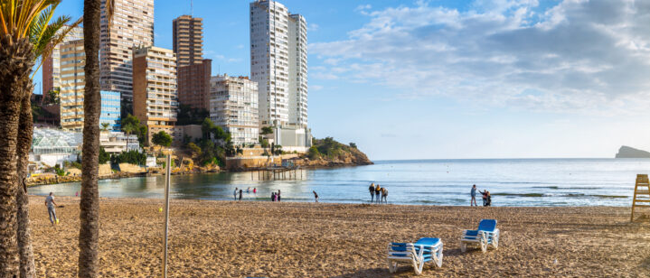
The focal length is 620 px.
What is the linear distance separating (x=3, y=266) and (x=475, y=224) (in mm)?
19459

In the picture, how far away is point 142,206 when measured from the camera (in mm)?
37202

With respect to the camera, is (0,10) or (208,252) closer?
(0,10)

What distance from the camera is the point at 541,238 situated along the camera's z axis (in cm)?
1766

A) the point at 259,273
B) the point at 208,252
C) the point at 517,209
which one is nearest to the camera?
the point at 259,273

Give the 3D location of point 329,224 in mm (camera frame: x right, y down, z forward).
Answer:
(188, 3149, 22583)

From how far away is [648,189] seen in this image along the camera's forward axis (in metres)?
22.7

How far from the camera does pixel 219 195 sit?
59325mm

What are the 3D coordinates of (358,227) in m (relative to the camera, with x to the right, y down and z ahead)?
(1.16, 3.05, 20.99)

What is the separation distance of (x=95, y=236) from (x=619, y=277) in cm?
915

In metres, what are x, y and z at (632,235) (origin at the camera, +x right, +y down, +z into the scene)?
(9.33, 2.93, 18.37)

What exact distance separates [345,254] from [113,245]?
6309 mm

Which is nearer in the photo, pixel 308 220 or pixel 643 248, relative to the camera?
pixel 643 248

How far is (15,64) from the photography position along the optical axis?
538 cm

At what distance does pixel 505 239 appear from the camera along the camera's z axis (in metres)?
17.4

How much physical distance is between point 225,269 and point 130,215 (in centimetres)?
1727

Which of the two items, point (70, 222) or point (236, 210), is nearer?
point (70, 222)

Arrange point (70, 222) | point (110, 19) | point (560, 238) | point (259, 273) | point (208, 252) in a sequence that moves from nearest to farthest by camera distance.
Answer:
point (110, 19) → point (259, 273) → point (208, 252) → point (560, 238) → point (70, 222)

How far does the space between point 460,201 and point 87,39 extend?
40432 millimetres

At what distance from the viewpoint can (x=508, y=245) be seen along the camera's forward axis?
630 inches

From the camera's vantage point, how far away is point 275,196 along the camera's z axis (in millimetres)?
41211

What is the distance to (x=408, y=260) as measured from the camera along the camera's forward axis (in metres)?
12.2

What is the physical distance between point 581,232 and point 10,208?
17701mm
